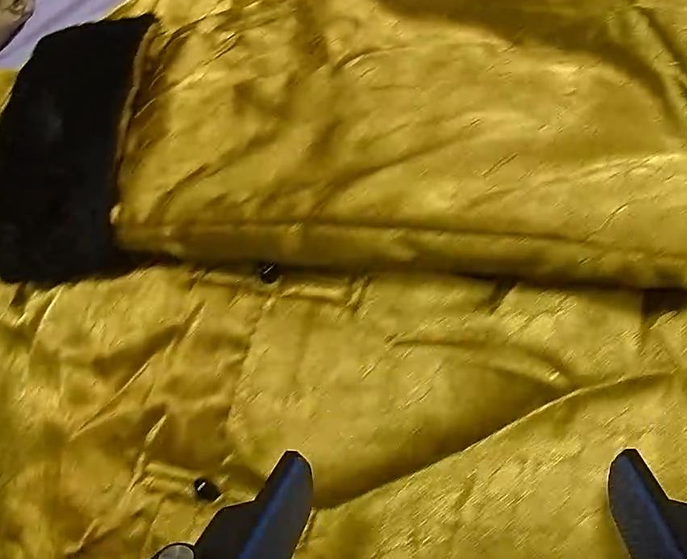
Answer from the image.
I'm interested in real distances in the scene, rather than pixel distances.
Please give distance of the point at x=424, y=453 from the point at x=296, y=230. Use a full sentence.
The point at x=424, y=453 and the point at x=296, y=230 are 3.5 inches apart.

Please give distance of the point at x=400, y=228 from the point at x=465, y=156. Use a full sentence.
The point at x=400, y=228 and the point at x=465, y=156 are 1.3 inches apart.

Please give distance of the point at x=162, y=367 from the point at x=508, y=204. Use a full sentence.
The point at x=162, y=367 and the point at x=508, y=204 are 6.0 inches apart.

